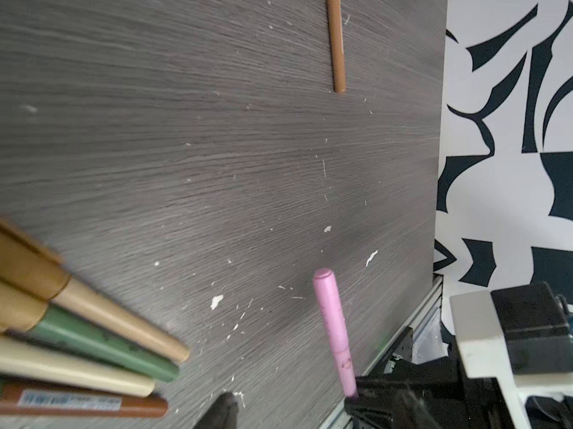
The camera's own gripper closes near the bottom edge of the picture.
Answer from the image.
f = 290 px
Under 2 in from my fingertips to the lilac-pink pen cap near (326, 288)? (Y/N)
N
